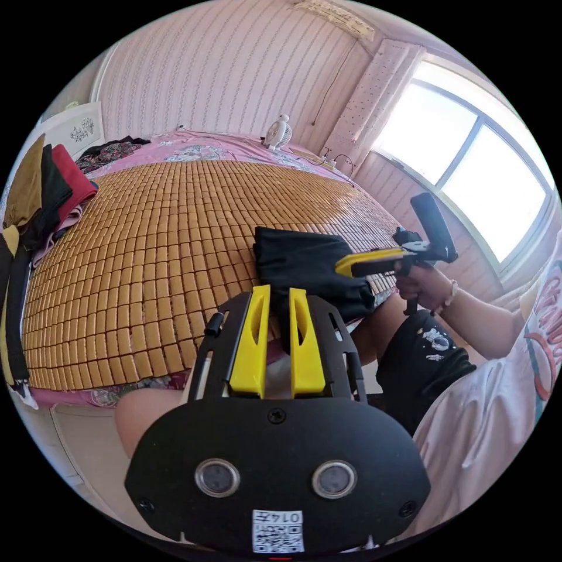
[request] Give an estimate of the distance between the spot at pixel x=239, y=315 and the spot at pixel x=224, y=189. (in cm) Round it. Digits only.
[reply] 51
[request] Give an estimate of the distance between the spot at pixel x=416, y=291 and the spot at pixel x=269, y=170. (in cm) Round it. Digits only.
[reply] 77
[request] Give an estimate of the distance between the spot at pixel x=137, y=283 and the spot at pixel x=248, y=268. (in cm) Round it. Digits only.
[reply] 20
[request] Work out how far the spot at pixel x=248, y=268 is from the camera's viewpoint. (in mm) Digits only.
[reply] 303
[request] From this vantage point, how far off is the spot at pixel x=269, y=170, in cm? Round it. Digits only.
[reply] 67
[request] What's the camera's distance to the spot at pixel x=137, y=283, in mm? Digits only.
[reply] 209
